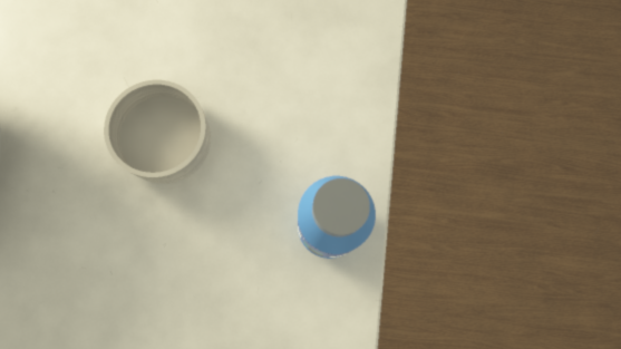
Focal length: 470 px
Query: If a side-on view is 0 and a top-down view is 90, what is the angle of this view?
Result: 77°
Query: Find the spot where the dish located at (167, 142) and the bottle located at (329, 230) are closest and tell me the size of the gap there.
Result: 80 millimeters
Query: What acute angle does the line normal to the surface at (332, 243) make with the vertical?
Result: 62°
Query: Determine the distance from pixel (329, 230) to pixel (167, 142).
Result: 160 millimeters
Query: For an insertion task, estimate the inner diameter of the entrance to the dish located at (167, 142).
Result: 63 millimeters
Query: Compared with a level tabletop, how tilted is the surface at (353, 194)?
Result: 0°
